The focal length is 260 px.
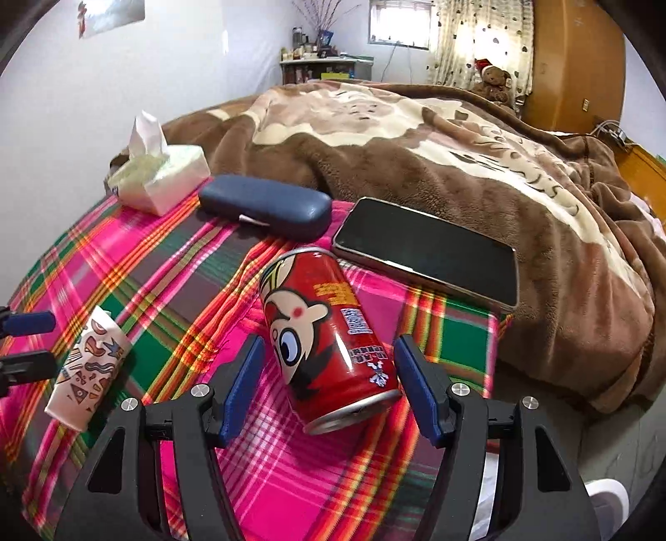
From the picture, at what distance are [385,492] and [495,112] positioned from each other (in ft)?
4.647

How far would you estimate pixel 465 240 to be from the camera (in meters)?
0.210

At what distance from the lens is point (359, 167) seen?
1.194 feet

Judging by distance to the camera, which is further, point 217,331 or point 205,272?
point 205,272

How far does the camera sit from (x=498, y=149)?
21.28 inches

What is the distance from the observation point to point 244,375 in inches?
3.41

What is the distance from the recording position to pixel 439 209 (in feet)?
1.110

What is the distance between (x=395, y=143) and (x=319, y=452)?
18.45 inches

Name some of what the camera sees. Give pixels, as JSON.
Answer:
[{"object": "white bin", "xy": [608, 500]}]

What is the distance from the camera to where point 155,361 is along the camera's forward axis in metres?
0.138

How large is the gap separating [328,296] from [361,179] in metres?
0.288

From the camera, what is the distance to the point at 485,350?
0.144 m

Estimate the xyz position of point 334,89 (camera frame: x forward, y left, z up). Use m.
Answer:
(1.099, -0.044, 0.987)

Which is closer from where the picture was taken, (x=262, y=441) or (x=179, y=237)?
(x=262, y=441)

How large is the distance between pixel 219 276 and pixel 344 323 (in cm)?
12.8

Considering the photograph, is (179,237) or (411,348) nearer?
(411,348)

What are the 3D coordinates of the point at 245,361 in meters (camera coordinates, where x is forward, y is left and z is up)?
(0.094, 0.031, -0.033)

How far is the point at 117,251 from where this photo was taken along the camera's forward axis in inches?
8.49
